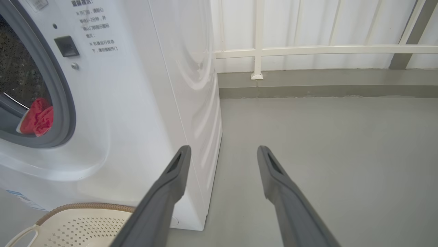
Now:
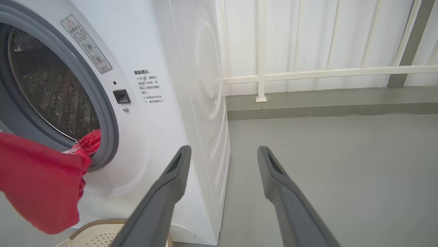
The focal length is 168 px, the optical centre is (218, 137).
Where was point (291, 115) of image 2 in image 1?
[288, 94]
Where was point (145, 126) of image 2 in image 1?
[100, 89]
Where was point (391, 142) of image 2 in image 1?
[390, 126]
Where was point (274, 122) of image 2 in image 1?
[270, 102]
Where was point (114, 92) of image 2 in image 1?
[56, 40]
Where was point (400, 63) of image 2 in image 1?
[407, 42]
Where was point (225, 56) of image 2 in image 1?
[219, 25]
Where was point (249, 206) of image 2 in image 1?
[240, 189]
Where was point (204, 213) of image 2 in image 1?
[186, 198]
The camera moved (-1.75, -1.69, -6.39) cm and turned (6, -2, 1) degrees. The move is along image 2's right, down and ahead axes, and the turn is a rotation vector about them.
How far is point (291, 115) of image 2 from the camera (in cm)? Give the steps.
Match in image 1: (288, 94)
Lens distortion: small
Corrected for the turn = (288, 94) rotated by (-6, 2, -1) degrees = (293, 111)
Parallax in y = 111 - 115 = -4 px, too small to triangulate
Depth by eye ~ 109.2 cm
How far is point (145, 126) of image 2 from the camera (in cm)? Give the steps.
Match in image 1: (100, 89)
Lens distortion: small
Corrected for the turn = (100, 89) rotated by (-6, 2, -1) degrees = (110, 110)
Parallax in x = 110 - 145 = -35 px
Pixels from centre = 110 - 218 = -108 px
Depth = (focal length * move right - pixels from centre * move ahead) / parallax = (168 * (-1.75) - (-108) * (-6.39)) / (-35) = (-294 - 690.12) / (-35) = -984.12 / (-35) = 28.1 cm
